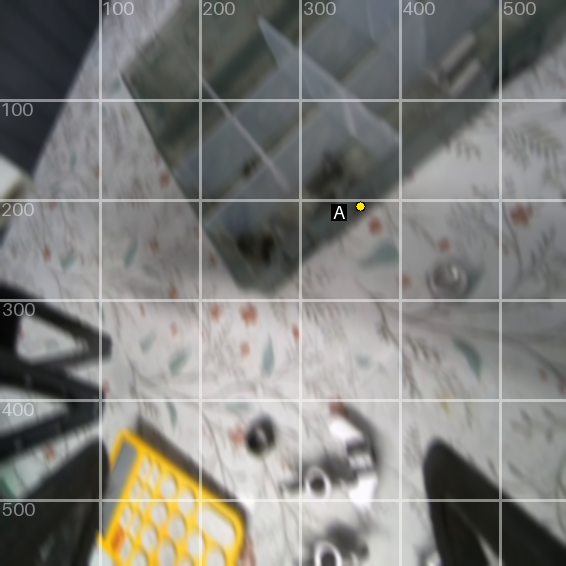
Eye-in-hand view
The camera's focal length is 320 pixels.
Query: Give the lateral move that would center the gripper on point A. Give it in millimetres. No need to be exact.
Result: 75 right
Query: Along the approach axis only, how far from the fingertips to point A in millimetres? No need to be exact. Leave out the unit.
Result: 178
